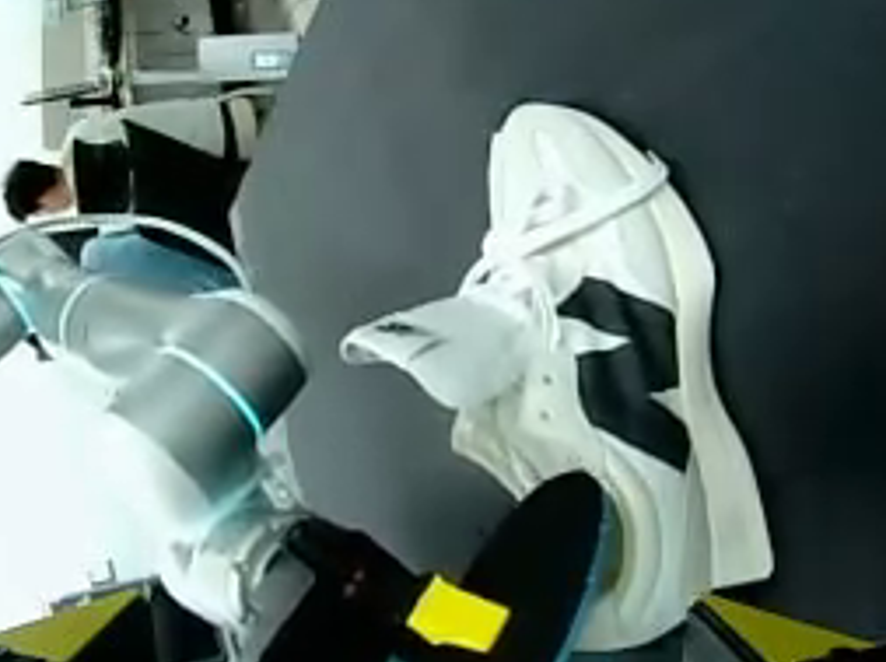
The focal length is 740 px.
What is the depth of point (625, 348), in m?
0.332
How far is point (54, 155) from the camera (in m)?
3.247
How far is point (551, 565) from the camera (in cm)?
30.1
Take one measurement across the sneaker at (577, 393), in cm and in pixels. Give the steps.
Actual size ≈ 14.3 cm
Edges: (487, 468), (712, 284)
Apparent size = √((712 - 487)² + (468 - 284)²) = 291 px
